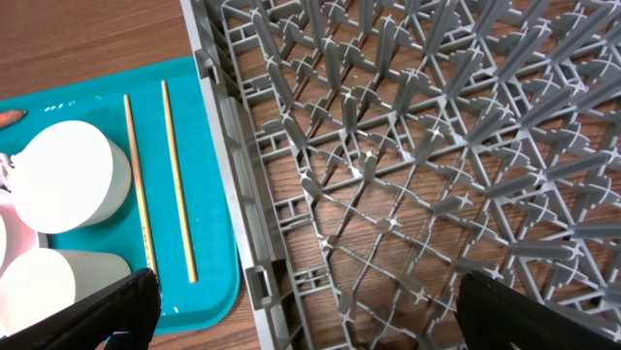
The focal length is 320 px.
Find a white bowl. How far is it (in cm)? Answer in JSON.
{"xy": [68, 175], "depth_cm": 32.7}
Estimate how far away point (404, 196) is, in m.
0.312
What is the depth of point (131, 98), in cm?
39.0
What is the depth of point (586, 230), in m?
0.256
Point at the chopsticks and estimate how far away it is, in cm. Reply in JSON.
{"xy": [177, 175], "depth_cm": 35.4}
